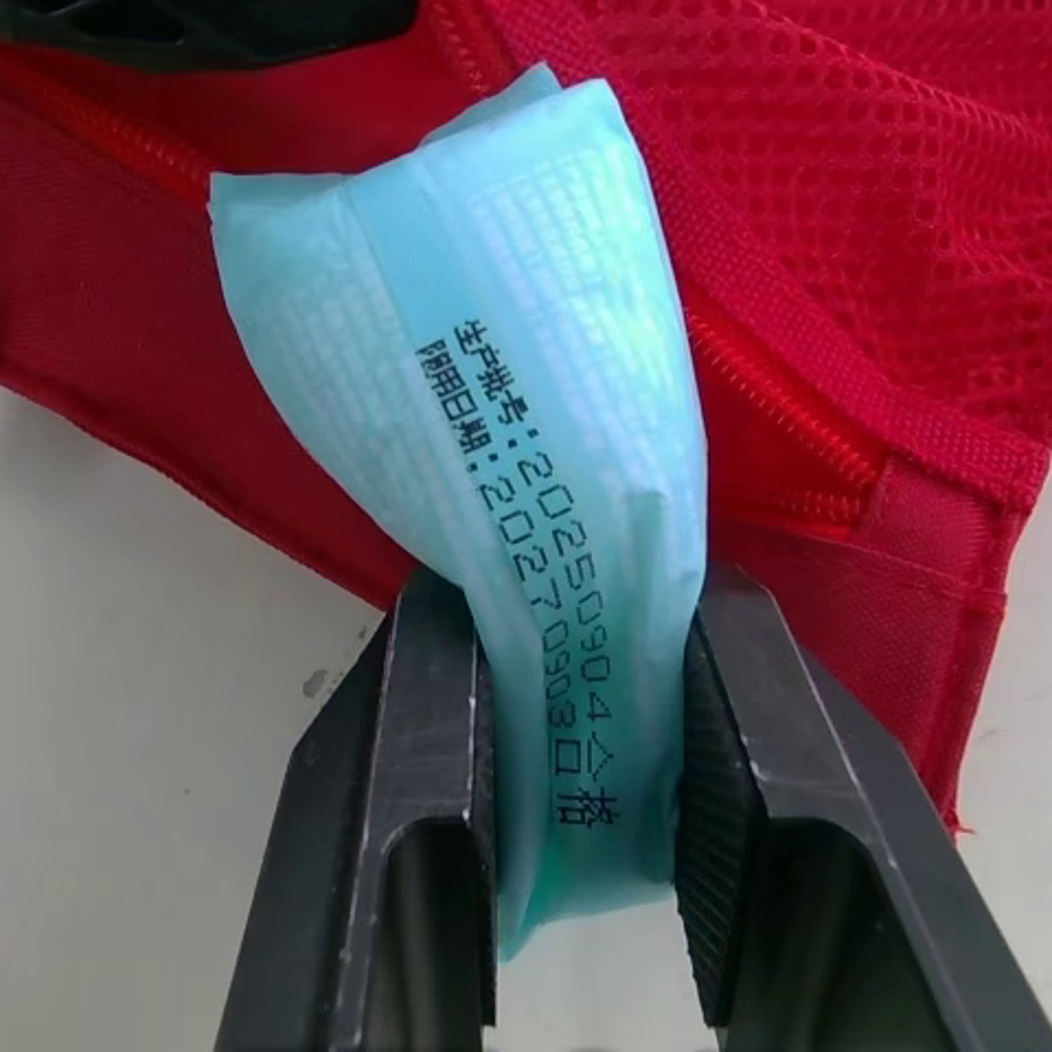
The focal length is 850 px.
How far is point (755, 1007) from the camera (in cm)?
6.4
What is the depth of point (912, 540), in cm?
9.6
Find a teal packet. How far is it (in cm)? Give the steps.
Location: (487, 332)
Endpoints: (404, 156), (675, 833)
Size in pixels = sqrt((675 - 404)**2 + (833 - 156)**2) = 729 px
Real size ~ 6.3 cm
Distance from the camera = focal length * real size / size in pixels = 850 * 6.3 / 729 = 7.3 cm
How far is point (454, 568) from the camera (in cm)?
7.0
